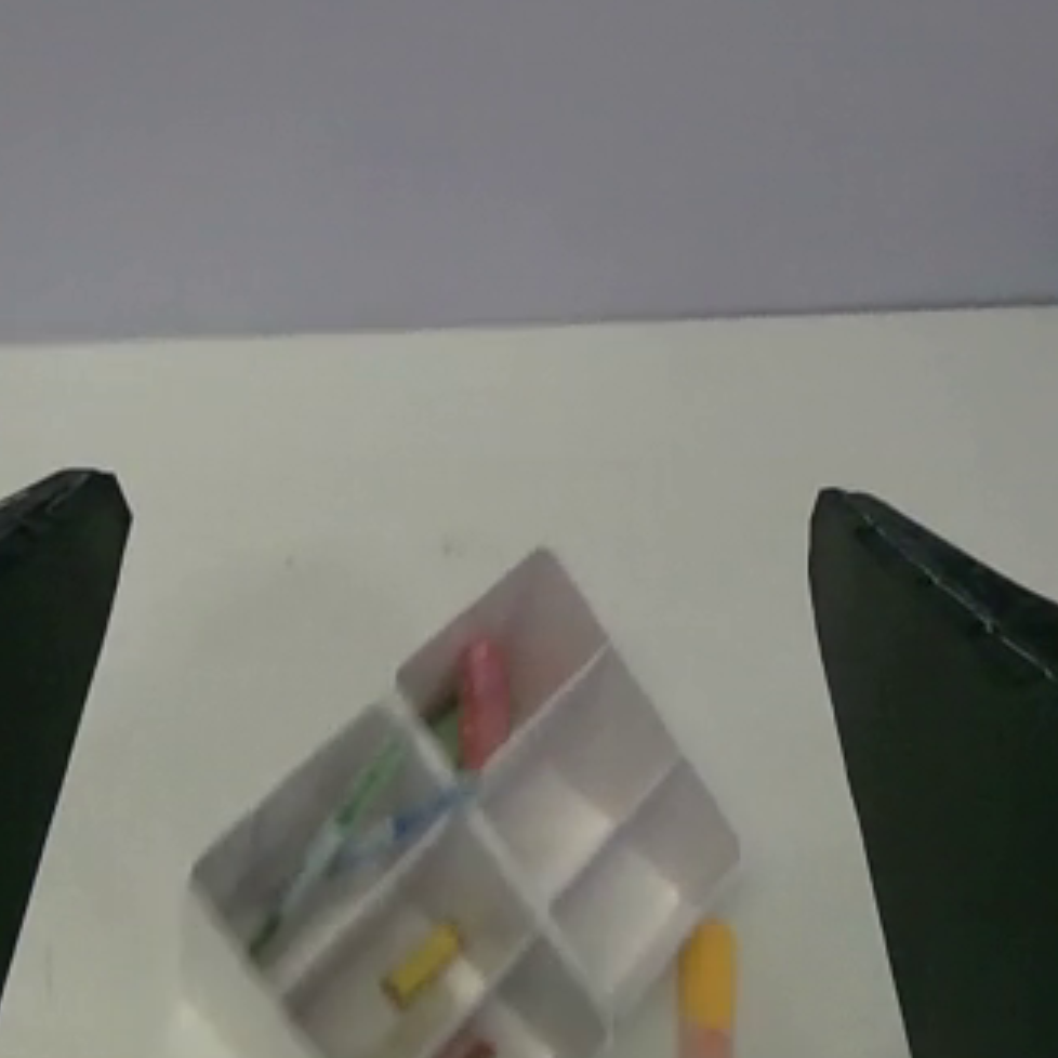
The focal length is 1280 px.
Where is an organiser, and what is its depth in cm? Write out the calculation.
Position in the image: (498, 913)
Endpoints: (333, 739), (612, 1034)
Span in pixels = √((612 − 333)² + (1034 − 739)²) = 406 px
Real span ≈ 15.3 cm
Distance = focal length × real span ÷ span in pixels = 1280 × 15.3 ÷ 406 = 48.2 cm
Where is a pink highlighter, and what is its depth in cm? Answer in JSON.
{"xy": [709, 978], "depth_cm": 54.5}
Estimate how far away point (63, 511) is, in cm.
13.4
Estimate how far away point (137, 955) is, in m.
0.511
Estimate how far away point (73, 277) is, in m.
0.644
